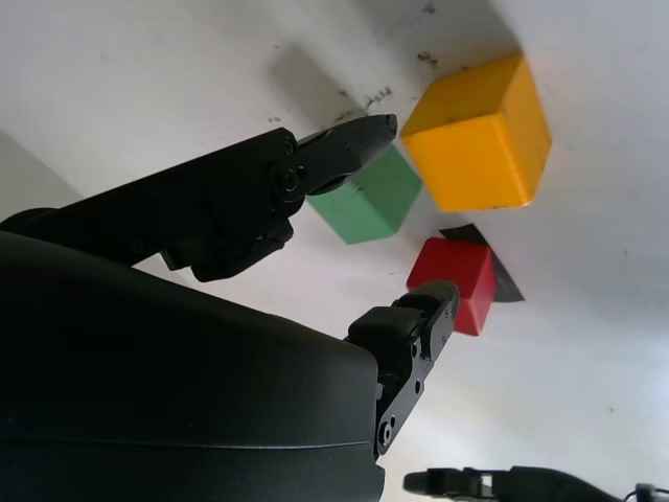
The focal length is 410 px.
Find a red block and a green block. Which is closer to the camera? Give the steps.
Red block: at (463, 264), depth ~ 27.7 cm
Green block: at (368, 208), depth ~ 23.9 cm
Depths: 23.9 < 27.7
Closer: green block
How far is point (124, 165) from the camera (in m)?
0.460
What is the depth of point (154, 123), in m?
0.360
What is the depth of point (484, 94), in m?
0.169
